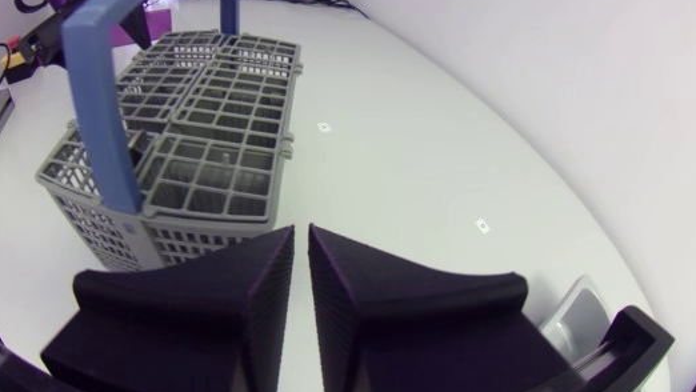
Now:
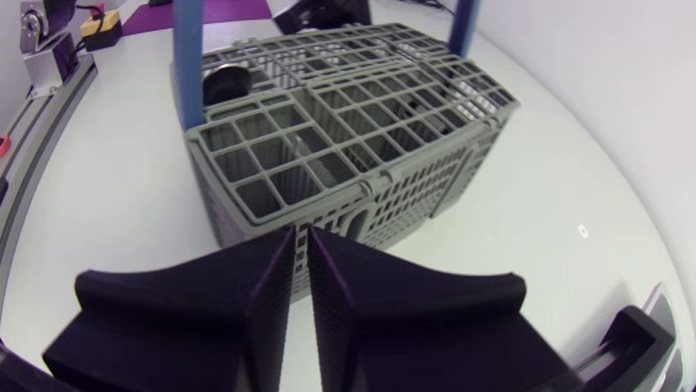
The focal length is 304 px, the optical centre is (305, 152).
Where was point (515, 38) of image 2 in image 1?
[422, 30]
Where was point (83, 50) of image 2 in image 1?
[1, 84]
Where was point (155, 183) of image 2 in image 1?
[50, 206]
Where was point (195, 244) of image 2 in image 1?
[76, 257]
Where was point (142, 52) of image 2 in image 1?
[52, 82]
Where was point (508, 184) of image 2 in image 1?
[384, 183]
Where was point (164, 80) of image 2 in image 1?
[66, 109]
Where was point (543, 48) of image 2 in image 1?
[450, 38]
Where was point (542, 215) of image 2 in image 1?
[425, 211]
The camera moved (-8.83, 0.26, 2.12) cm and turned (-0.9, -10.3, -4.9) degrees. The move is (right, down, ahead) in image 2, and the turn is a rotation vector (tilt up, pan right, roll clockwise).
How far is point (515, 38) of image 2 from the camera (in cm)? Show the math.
In image 1: (422, 30)
Lens distortion: too large to triangulate
Depth ≈ 57.5 cm
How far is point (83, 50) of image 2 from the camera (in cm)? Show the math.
In image 1: (1, 84)
Lens distortion: too large to triangulate
Depth ≈ 48.1 cm
